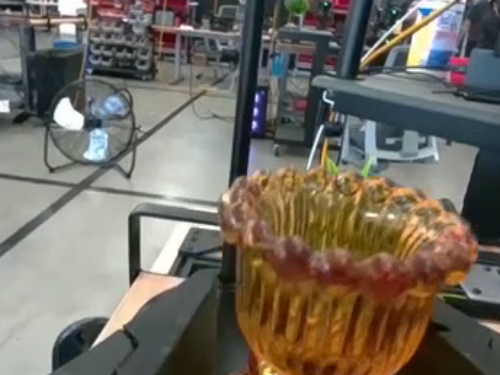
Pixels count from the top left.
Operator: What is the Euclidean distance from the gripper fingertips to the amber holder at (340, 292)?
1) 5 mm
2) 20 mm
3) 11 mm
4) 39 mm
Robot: 4) 39 mm
